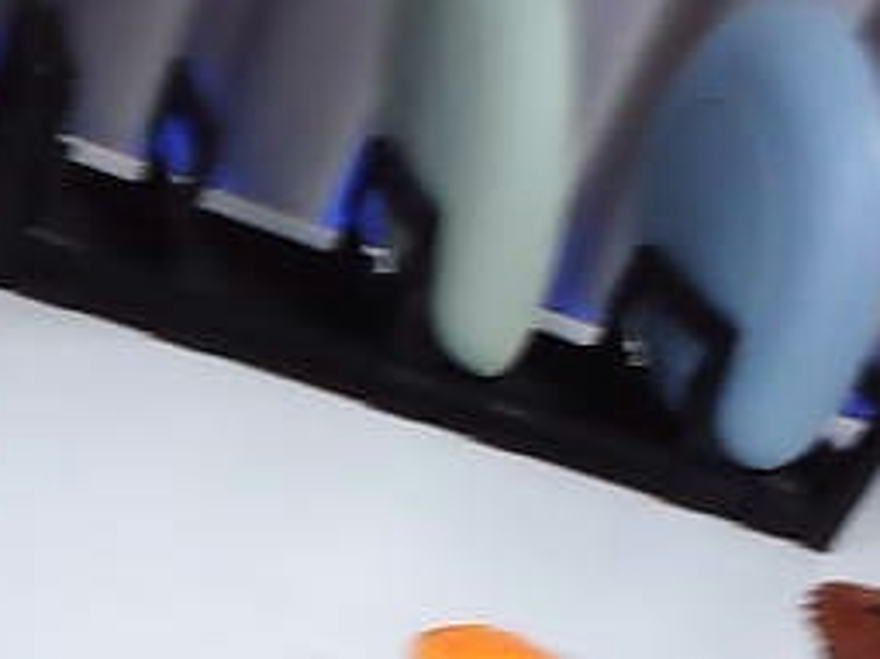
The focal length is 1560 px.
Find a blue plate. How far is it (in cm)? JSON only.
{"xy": [771, 177], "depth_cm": 61.7}
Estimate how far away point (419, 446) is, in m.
0.601
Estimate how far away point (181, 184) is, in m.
0.615
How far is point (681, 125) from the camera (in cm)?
69.1
